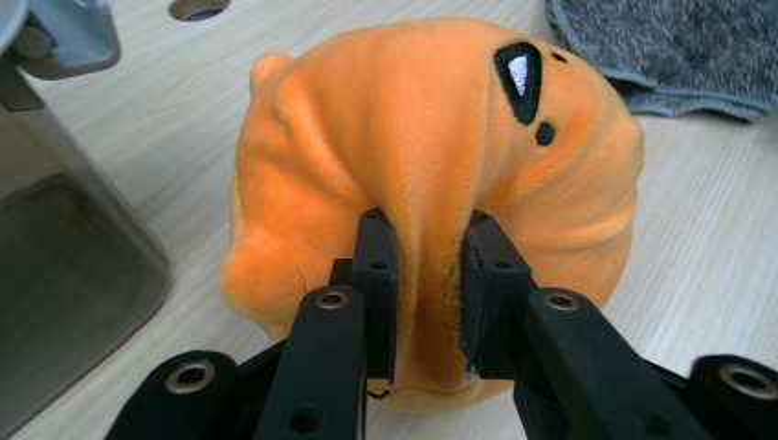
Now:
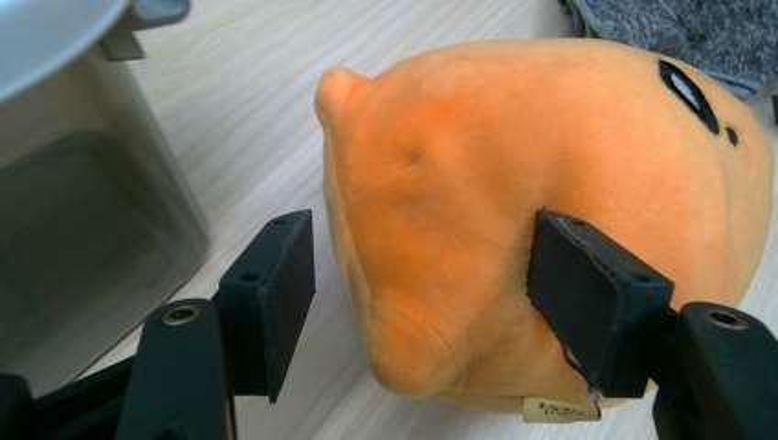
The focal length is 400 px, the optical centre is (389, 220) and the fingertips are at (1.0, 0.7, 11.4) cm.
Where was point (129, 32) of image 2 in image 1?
[24, 82]
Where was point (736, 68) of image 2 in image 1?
[743, 88]
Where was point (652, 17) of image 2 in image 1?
[643, 39]
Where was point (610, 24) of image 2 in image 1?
[594, 48]
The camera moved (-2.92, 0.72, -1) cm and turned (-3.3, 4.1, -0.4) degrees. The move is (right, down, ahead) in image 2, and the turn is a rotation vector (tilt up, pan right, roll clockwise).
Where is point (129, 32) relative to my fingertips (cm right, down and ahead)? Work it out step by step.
Match in image 1: (24, 82)
Lens distortion: small
Corrected for the turn = (24, 82) rotated by (3.3, -4.1, 0.4) degrees = (-41, 41)
Disparity in x = -41 - 129 = -170 px
Pixels from centre = -41 - 389 = -430 px
Depth = (focal length * move right - pixels from centre * move ahead) / disparity = (400 * (-2.92) - (-430) * (-1)) / (-170) = (-1168 - 430) / (-170) = -1598 / (-170) = 9.4 cm
Right of the camera = (x - centre x) * depth / focal length = (129 - 389) * 9.4 / 400 = -6.1 cm
Down from the camera = (y - centre y) * depth / focal length = (32 - 220) * 9.4 / 400 = -4.4 cm
Offset = (right, down, depth) - fingertips = (-6.1, -4.4, 9.4) - (1.0, 0.7, 11.4) = (-7.1, -5.1, -2.0) cm
Between the fingers? no
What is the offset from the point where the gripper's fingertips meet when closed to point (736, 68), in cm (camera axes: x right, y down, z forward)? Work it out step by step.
Match in image 1: (743, 88)
Lens distortion: small
Corrected for the turn = (743, 88) rotated by (3.3, -4.1, 0.4) degrees = (702, 73)
Disparity in x = 702 - 736 = -34 px
Pixels from centre = 702 - 389 = 313 px
Depth = (focal length * move right - pixels from centre * move ahead) / disparity = (400 * (-2.92) - 313 * (-1)) / (-34) = (-1168 - (-313)) / (-34) = -855 / (-34) = 25.1 cm
Right of the camera: about 22.0 cm
Down from the camera: about -9.7 cm
Offset = (right, down, depth) - fingertips = (22.0, -9.7, 25.1) - (1.0, 0.7, 11.4) = (21.0, -10.4, 13.7) cm
Between the fingers? no
